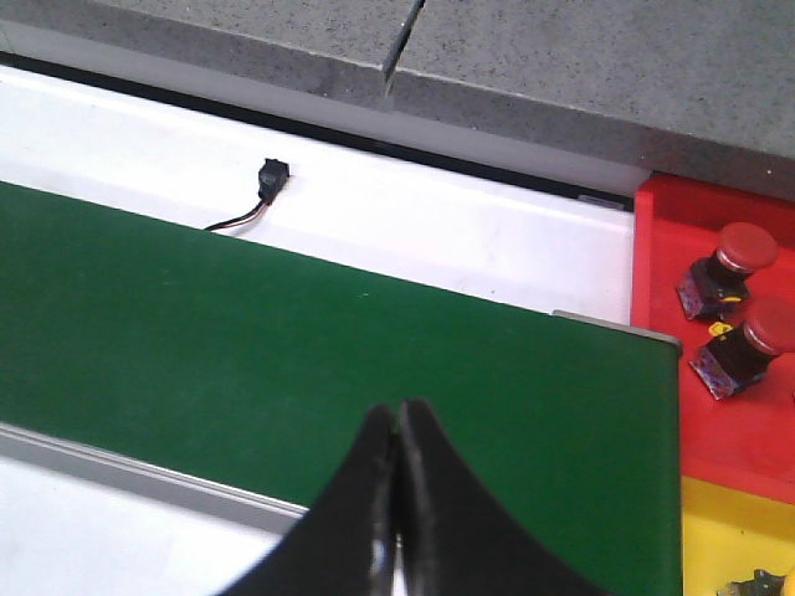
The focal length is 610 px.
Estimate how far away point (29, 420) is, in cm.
31.1
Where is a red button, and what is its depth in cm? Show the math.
Location: (747, 245)
Endpoints: (727, 225), (768, 265)
Apparent span = sqrt((768 - 727)**2 + (265 - 225)**2) = 57 px
Real span ~ 3.5 cm
Depth = focal length * real span / apparent span = 610 * 3.5 / 57 = 37.5 cm
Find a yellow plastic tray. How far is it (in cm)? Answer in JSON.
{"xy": [738, 533], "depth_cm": 35.7}
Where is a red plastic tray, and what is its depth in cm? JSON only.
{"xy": [738, 440], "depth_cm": 39.2}
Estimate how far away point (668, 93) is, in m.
0.46
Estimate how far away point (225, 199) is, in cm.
49.6
